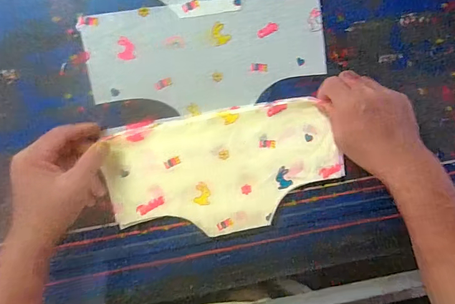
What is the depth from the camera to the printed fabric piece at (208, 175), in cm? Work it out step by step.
Edges: (108, 194), (341, 153)
Physical size parallel to the image plane ≈ 30.9 cm
Size in the image = √((341 − 108)² + (194 − 153)²) = 237 px
Focal length ≈ 360 px
Depth = focal length × physical size ÷ size in the image = 360 × 30.9 ÷ 237 = 46.9 cm
